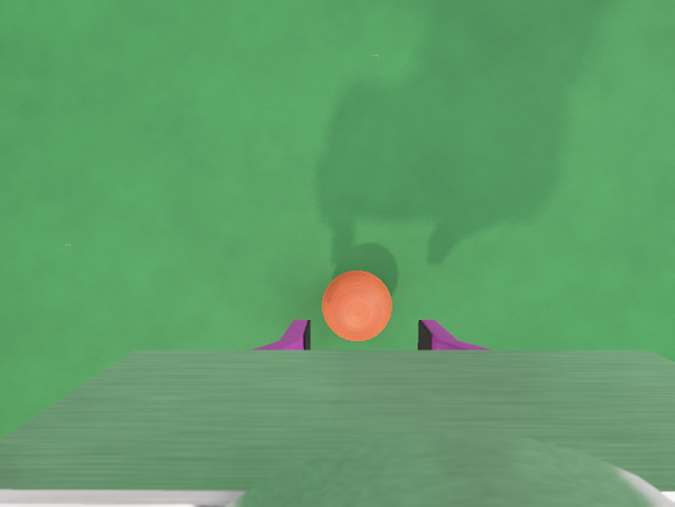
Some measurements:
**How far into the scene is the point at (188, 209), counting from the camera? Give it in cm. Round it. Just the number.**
19

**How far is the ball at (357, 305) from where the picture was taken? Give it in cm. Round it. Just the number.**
16

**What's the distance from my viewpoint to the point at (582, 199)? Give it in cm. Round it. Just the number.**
19

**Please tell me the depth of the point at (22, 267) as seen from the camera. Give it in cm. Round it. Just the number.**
20

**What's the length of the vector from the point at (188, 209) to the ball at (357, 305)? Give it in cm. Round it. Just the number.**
11

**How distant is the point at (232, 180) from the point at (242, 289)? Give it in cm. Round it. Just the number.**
6

